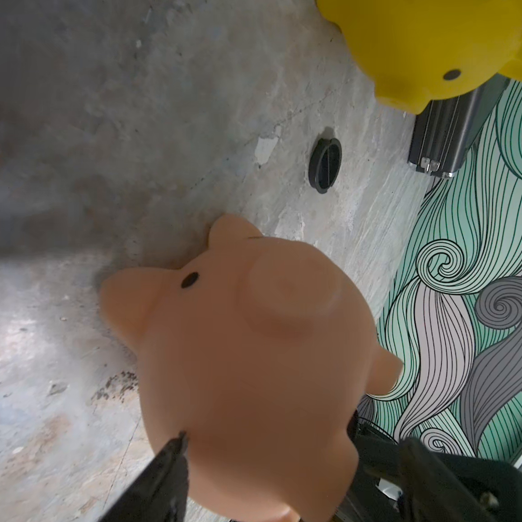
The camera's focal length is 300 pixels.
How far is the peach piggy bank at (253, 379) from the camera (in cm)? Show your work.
Physical size ~ 9.5 cm
Opposite edges: (149, 441), (370, 311)
Apparent size = sqrt((370 - 149)**2 + (441 - 311)**2) = 256 px
Distance = focal length * physical size / apparent size = 300 * 9.5 / 256 = 11.1 cm
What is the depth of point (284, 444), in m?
0.097
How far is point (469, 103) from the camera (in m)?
0.340
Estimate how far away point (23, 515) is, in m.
0.131
